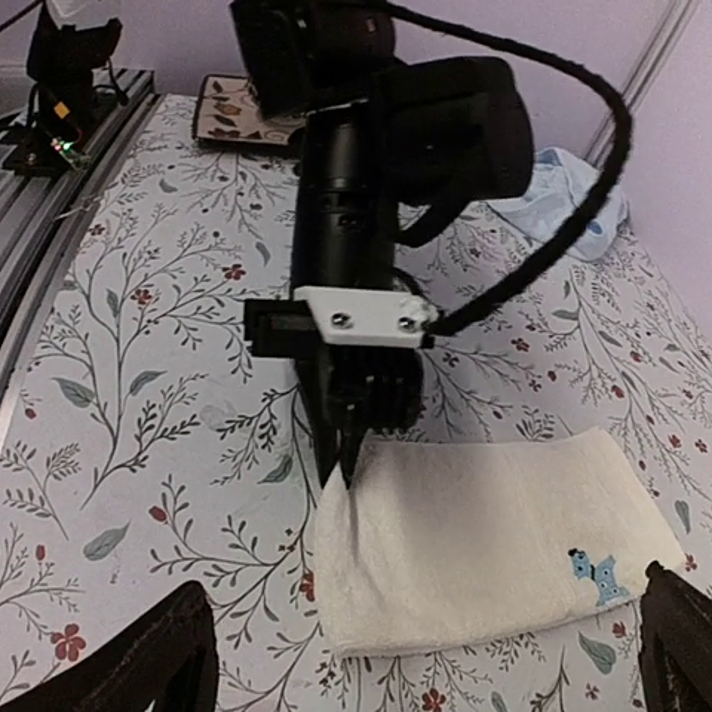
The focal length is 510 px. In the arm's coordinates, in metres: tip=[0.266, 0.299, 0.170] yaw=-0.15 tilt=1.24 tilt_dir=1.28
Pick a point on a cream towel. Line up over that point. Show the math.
Cream towel: pixel (454, 545)
Going straight down, the gripper lands at: (304, 685)
Offset right in the picture: about 0.077 m
Offset up in the picture: about 0.085 m
Picture right, in the arm's axes = (cos(yaw), sin(yaw)) = (cos(-0.15), sin(-0.15)) = (0.989, -0.149)
Picture up, in the arm's axes = (-sin(yaw), cos(yaw)) = (0.149, 0.989)
Move = offset right * picture right + offset up * picture up = 0.077 * (0.989, -0.149) + 0.085 * (0.149, 0.989) = (0.089, 0.073) m
Goal = tip + move = (0.266, 0.299) + (0.089, 0.073) = (0.355, 0.372) m
Distance to move = sqrt(0.089^2 + 0.073^2) = 0.115 m
Lined up to begin with (within 0.02 m)? 0.115 >= 0.02, so no
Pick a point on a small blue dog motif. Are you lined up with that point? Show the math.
Small blue dog motif: pixel (602, 574)
Going straight down, the gripper lands at: (304, 685)
Offset right in the picture: about 0.181 m
Offset up in the picture: about 0.071 m
Picture right, in the arm's axes = (cos(yaw), sin(yaw)) = (cos(-0.15), sin(-0.15)) = (0.989, -0.149)
Picture up, in the arm's axes = (-sin(yaw), cos(yaw)) = (0.149, 0.989)
Move = offset right * picture right + offset up * picture up = 0.181 * (0.989, -0.149) + 0.071 * (0.149, 0.989) = (0.190, 0.043) m
Goal = tip + move = (0.266, 0.299) + (0.190, 0.043) = (0.456, 0.342) m
Distance to move = sqrt(0.190^2 + 0.043^2) = 0.195 m
Lined up (within 0.02 m)? 0.195 >= 0.02, so no
